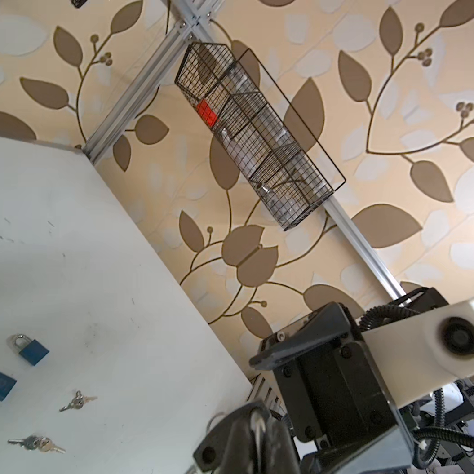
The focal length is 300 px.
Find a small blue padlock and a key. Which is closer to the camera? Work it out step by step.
Small blue padlock: pixel (33, 351), depth ≈ 39.5 cm
Key: pixel (45, 444), depth ≈ 35.1 cm
Depths: 35.1 < 39.5
Closer to the camera: key
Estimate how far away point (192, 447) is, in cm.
50.8
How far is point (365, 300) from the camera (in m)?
0.720
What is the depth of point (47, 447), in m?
0.351
